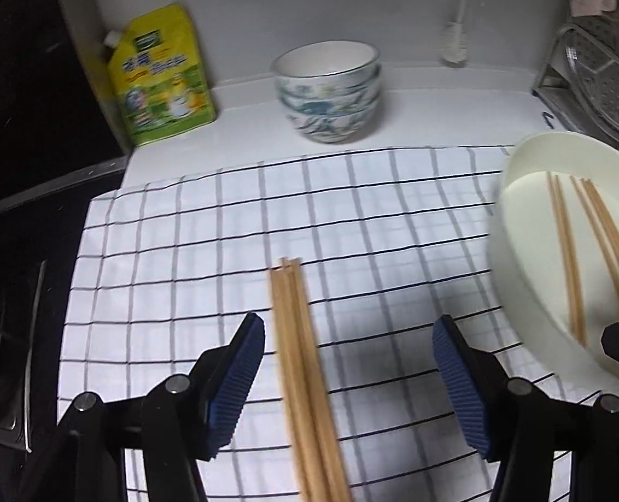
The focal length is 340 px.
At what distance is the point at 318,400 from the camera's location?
0.243 m

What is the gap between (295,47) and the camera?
393 mm

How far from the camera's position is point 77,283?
303 millimetres

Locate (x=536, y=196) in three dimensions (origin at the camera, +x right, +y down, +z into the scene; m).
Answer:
(0.248, -0.058, 0.304)

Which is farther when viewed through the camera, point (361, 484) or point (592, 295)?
point (592, 295)

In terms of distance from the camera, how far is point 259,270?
31.0 centimetres

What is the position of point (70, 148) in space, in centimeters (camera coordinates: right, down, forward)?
(-34.1, -13.5, 36.8)

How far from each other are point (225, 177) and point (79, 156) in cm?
24.8

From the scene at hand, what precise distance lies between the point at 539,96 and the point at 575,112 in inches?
3.04

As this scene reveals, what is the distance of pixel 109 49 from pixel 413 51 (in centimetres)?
43.0

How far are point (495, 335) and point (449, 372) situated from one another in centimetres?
20.8

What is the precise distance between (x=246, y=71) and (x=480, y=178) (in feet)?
1.116

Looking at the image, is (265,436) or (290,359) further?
(290,359)

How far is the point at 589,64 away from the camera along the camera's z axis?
31.2cm

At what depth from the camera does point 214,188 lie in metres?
0.351

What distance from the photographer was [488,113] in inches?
16.81

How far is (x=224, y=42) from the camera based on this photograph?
37.2cm

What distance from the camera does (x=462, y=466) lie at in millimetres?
204

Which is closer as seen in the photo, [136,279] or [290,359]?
[290,359]

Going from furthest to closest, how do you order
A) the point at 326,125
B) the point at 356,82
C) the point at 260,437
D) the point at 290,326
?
the point at 326,125
the point at 356,82
the point at 290,326
the point at 260,437

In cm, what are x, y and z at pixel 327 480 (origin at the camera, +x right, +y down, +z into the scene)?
(0.8, 17.4, 21.0)

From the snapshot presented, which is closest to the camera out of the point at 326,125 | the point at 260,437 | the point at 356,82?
the point at 260,437

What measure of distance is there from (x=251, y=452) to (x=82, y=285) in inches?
9.54
